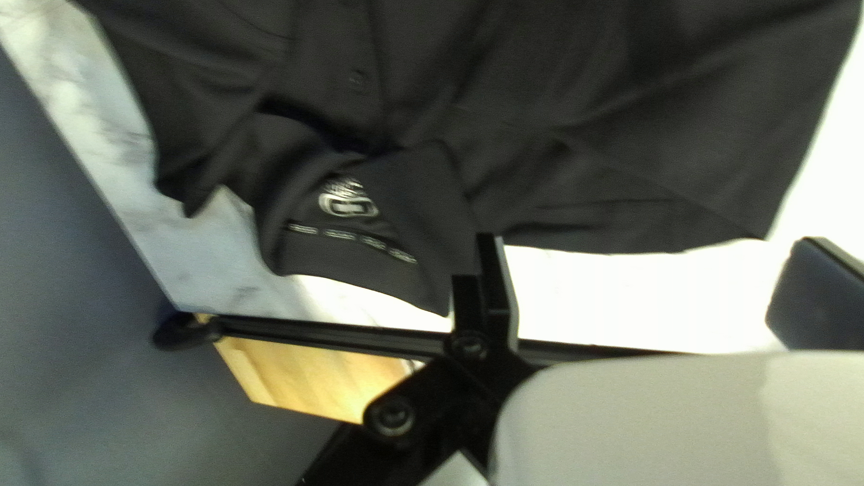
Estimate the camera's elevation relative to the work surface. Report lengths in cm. 25 centimetres
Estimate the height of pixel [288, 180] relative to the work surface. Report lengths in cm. 2 centimetres
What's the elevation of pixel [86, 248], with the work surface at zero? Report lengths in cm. 3 centimetres
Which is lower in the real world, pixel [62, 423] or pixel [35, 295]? pixel [35, 295]
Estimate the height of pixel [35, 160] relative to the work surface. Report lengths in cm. 2 centimetres
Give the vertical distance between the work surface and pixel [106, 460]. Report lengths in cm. 14 centimetres
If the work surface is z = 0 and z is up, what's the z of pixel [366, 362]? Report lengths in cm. 0 centimetres
